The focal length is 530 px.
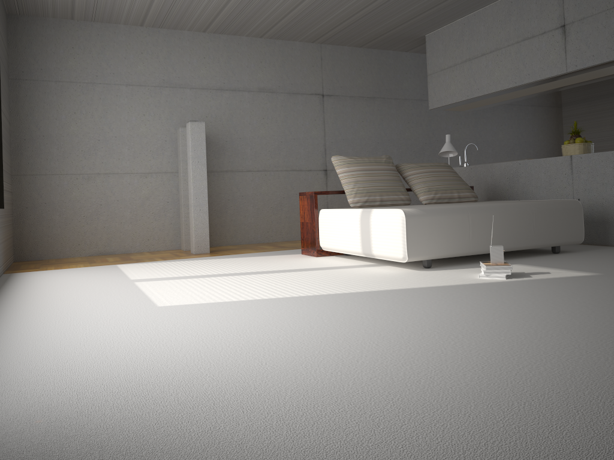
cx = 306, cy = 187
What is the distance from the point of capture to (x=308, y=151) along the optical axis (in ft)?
27.6

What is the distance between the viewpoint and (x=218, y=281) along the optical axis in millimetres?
4289

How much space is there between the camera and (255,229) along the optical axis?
26.2 ft

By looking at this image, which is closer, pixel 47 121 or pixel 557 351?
pixel 557 351

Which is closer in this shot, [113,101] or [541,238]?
[541,238]

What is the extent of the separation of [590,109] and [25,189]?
989 centimetres

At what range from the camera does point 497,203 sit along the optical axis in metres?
4.90

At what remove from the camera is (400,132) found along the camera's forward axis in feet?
30.1

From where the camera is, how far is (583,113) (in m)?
10.4

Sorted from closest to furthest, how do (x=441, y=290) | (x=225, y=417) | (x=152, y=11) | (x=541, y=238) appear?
(x=225, y=417) → (x=441, y=290) → (x=541, y=238) → (x=152, y=11)

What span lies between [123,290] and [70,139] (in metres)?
3.69

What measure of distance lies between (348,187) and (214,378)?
156 inches

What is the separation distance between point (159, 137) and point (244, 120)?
1294mm

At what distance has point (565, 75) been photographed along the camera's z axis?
6222 millimetres

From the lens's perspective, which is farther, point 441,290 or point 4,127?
point 4,127

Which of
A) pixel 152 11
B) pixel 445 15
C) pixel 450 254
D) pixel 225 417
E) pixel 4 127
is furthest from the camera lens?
pixel 445 15

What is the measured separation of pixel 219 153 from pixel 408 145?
3.38 m

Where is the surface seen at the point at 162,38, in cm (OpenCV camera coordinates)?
(-205, -212, 752)

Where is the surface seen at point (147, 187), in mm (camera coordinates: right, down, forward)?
(-2217, -6, 7353)

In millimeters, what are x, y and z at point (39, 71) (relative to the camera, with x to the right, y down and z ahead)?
(-3455, -1500, 6841)

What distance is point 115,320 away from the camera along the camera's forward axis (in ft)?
9.74

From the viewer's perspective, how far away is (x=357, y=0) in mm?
6770

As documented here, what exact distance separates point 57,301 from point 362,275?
7.42 ft
